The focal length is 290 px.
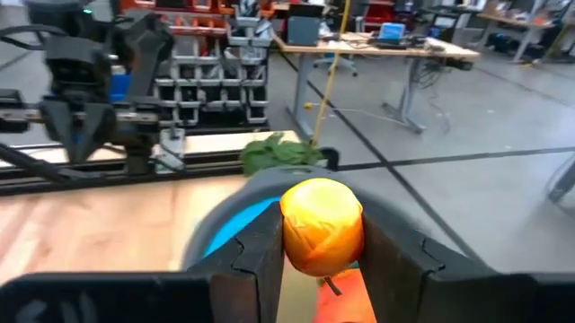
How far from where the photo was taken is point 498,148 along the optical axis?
2801 mm

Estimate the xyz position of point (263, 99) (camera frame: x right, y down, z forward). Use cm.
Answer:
(-20.3, -52.6, 235.8)

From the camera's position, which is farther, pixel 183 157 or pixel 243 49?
pixel 243 49

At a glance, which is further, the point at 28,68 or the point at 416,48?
the point at 28,68

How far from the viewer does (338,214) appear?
8.8cm

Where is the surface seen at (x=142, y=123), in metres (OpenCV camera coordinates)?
(-0.205, -0.057, 0.406)

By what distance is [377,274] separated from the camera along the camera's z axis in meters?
0.081

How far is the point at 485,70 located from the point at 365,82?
279.3cm

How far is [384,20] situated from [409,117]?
2.322 metres

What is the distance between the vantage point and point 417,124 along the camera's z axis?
9.712 feet

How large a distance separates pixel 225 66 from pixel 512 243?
89.31 inches

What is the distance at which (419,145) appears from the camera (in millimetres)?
2687

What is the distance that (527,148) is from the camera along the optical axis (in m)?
2.860

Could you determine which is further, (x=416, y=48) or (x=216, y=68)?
(x=416, y=48)

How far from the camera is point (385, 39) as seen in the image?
254.0cm

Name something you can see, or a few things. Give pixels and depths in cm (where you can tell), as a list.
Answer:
- short stalk (333, 286)
- small round orange fruit (322, 220): 8.7 cm

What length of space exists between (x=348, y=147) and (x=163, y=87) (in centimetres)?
154.1

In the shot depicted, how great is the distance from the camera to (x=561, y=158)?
2.739m
